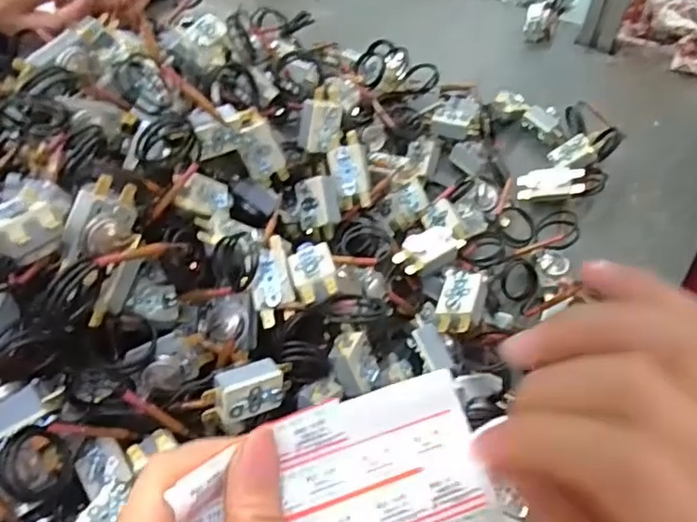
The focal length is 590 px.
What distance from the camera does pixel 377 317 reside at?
0.44 m

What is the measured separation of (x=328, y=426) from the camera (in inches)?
8.09

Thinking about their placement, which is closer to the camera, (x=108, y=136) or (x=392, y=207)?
(x=108, y=136)

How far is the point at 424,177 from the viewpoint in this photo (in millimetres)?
574

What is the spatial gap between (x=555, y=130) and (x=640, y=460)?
53.0 cm

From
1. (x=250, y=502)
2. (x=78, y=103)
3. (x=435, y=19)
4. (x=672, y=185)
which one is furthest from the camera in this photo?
(x=435, y=19)

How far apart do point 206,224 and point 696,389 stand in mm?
328

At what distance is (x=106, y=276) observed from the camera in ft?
1.07

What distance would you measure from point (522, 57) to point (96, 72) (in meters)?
0.52

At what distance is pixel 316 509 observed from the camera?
0.20m

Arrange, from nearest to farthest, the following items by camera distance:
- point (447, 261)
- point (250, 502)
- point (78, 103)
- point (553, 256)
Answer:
point (250, 502), point (78, 103), point (447, 261), point (553, 256)

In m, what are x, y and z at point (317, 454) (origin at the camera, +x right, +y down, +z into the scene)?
(-0.011, 0.068, 0.205)

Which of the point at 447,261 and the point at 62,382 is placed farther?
the point at 447,261

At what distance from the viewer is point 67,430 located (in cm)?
33.1

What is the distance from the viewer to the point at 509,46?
74.0 centimetres

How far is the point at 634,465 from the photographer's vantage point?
0.475 ft

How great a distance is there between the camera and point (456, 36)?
2.455 ft

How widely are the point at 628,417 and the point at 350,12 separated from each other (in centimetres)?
71.9

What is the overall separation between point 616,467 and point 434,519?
8.0cm

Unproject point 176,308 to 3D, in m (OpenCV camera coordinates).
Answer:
(-0.120, 0.033, 0.411)

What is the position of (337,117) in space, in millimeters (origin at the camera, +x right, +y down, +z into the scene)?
(-9, -114, 475)

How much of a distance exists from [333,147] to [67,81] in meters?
0.20
